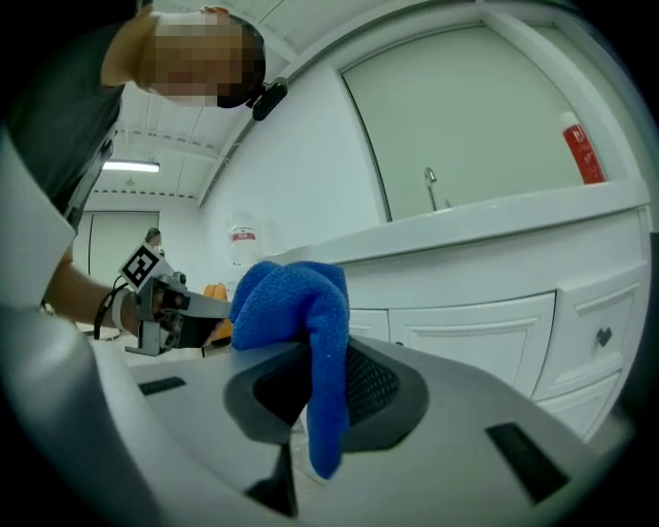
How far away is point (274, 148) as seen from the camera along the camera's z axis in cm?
132.3

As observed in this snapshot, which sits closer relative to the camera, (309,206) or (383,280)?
(383,280)

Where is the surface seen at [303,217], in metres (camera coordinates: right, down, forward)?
(-0.189, -0.294, 1.066)

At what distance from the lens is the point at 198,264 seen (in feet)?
9.859

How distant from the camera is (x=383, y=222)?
785 mm

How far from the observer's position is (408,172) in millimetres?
771

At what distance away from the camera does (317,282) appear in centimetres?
8.6

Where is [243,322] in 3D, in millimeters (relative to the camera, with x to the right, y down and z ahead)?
(-50, 37, 79)

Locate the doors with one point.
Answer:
(476,330)

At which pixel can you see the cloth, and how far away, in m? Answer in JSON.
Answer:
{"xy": [296, 302], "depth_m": 0.082}

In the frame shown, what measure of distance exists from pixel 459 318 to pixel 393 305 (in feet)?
0.360

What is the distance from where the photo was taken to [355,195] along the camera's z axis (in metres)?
0.835

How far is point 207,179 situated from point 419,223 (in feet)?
12.892

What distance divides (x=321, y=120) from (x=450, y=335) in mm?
1453

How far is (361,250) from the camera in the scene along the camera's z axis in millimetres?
253

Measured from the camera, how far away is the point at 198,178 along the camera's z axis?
2.488 metres

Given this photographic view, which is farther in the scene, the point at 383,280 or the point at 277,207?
the point at 277,207

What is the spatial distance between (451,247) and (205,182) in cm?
414.7

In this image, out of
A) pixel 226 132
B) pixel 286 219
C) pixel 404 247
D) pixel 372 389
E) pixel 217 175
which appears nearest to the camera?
pixel 372 389
